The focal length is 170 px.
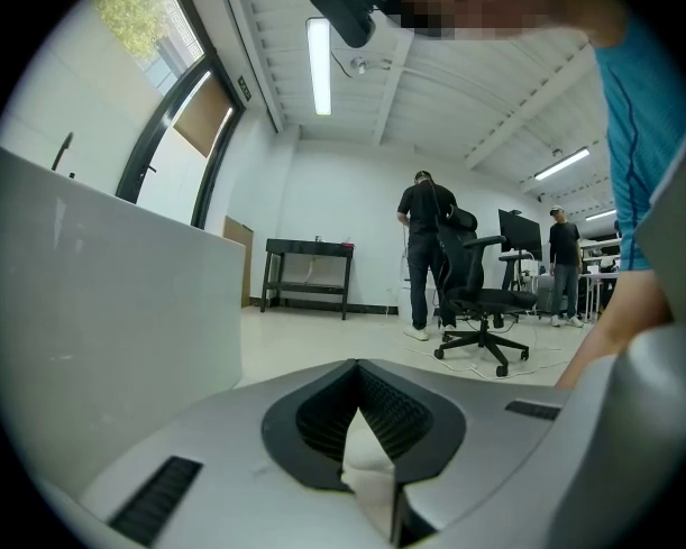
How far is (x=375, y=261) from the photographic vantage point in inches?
90.11

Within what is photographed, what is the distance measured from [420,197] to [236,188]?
6.143 feet

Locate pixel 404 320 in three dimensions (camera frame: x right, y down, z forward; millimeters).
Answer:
(753, 566, 1954)

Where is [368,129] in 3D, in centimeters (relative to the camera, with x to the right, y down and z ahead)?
(37.9, -226.7, 215.4)

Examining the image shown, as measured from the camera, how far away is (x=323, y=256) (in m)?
2.237

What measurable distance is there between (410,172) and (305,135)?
182.5 cm

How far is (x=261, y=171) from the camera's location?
199.9 centimetres

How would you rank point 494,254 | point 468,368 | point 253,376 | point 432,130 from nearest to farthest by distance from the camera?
point 253,376, point 468,368, point 432,130, point 494,254

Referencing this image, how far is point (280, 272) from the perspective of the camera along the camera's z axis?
7.395 feet

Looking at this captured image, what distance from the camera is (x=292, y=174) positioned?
89.07 inches

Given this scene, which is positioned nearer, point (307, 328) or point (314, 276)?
point (307, 328)

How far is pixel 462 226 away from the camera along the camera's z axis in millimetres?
1139

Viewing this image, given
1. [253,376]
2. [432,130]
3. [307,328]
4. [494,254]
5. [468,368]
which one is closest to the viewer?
[253,376]

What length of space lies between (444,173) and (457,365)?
2.929 m

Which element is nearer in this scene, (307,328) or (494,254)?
(307,328)

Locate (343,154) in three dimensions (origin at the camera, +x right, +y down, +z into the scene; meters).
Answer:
(-0.015, -1.855, 2.297)

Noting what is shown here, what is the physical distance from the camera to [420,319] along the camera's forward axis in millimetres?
1315

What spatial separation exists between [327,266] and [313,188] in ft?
3.805

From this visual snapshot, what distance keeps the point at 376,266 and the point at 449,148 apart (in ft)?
8.113

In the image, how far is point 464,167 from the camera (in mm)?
2365

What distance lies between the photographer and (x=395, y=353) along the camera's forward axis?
101.1 cm

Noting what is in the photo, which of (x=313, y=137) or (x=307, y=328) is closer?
(x=307, y=328)

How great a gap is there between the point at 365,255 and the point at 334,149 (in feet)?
5.717
